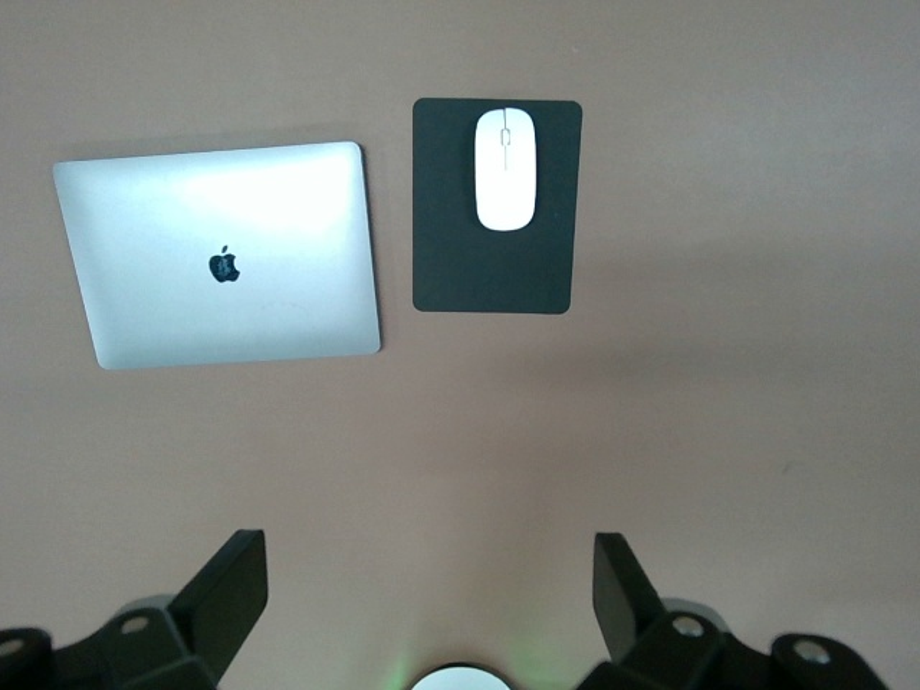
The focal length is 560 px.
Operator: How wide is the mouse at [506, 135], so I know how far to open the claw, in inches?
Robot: 2.3 in
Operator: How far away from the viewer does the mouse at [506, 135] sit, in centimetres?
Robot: 52.3 cm
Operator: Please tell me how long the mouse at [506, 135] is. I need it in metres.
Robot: 0.113 m
